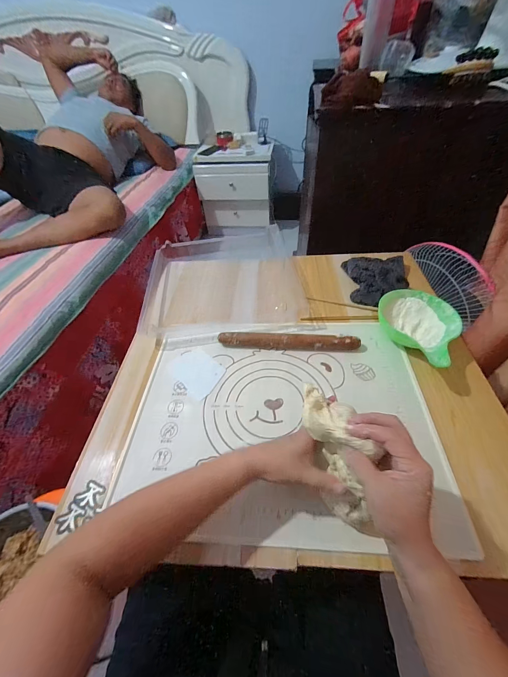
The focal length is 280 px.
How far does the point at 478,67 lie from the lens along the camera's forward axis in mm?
694

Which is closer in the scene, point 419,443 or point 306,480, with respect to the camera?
point 306,480

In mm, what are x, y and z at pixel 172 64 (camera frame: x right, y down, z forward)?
(-472, -1587, 1604)

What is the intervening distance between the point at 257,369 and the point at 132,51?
213.3 centimetres

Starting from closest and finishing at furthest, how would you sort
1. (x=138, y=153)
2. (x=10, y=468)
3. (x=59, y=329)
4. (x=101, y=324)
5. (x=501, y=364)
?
1. (x=501, y=364)
2. (x=10, y=468)
3. (x=59, y=329)
4. (x=101, y=324)
5. (x=138, y=153)

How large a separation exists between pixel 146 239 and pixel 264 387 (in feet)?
3.254

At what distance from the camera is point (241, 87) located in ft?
5.474

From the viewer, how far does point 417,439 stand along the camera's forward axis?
1.423ft

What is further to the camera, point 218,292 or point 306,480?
point 218,292

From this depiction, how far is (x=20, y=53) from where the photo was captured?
1744mm

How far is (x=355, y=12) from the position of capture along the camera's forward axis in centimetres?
121.5

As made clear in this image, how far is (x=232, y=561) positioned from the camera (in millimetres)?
348

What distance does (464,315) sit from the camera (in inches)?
28.41

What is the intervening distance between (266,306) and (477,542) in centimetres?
52.4

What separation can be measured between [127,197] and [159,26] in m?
1.092

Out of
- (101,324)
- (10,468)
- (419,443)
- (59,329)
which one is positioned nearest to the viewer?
(419,443)

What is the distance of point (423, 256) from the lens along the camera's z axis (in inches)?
31.79

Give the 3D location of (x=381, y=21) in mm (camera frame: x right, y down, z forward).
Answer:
(385, -953, 834)

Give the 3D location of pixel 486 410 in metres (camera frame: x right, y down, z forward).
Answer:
(0.382, 0.119, 0.457)

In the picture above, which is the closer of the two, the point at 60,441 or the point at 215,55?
the point at 60,441

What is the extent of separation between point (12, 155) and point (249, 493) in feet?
5.062

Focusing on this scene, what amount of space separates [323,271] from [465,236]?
478 mm

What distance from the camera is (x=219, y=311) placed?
2.171ft
